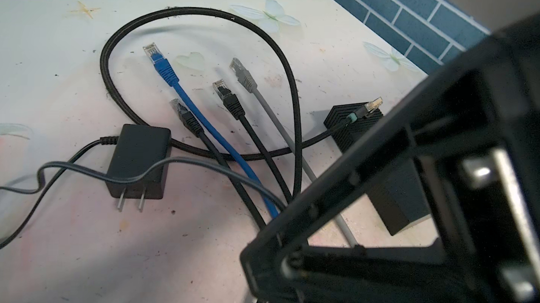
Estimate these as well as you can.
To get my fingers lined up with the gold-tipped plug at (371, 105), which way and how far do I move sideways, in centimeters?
Maybe 9.3 centimeters to the right.
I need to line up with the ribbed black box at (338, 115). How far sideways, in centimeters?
5.8 centimeters to the right.
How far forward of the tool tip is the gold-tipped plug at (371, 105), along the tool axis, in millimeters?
210 millimeters more.
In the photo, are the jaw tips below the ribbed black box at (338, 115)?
Yes.
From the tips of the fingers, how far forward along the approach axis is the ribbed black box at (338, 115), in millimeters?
213 millimeters forward.
